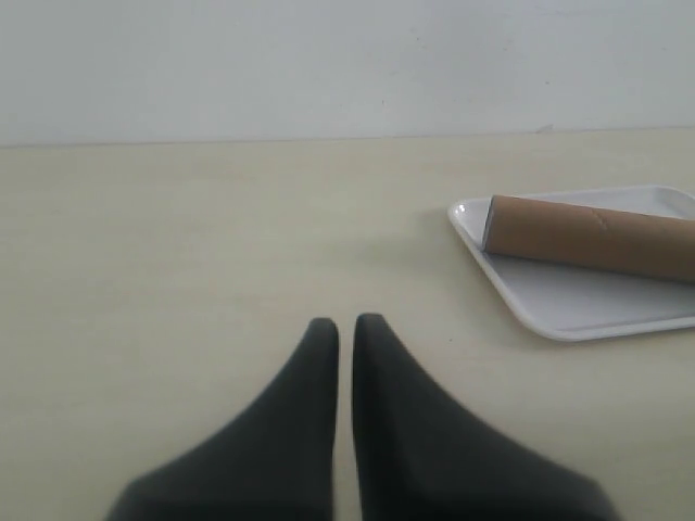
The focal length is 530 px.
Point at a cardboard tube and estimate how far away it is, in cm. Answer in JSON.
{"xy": [643, 244], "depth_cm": 41.3}
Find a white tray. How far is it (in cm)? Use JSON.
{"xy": [566, 303], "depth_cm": 40.7}
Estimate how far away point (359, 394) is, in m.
0.104
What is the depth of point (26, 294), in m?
0.410
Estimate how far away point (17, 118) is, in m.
0.625
